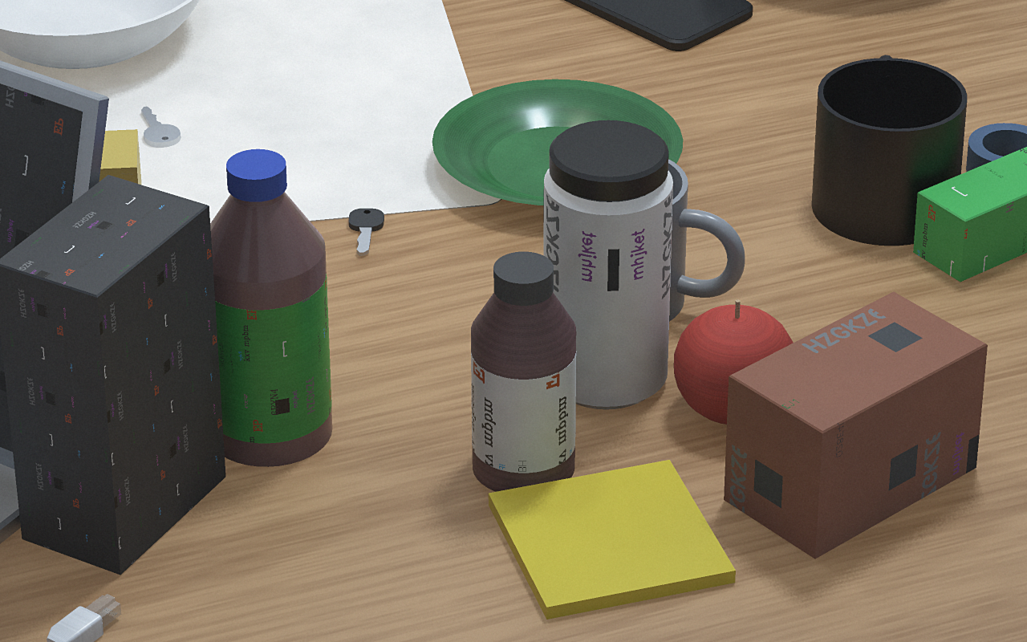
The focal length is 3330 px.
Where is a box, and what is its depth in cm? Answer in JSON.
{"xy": [854, 423], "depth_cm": 163.3}
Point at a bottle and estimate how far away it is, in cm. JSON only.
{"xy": [269, 318], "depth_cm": 167.8}
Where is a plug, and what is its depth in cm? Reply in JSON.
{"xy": [86, 621], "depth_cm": 160.2}
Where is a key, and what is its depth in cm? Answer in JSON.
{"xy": [159, 131], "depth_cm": 200.9}
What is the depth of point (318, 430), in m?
1.734
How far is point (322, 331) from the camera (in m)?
1.708
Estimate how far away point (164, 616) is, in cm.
162.5
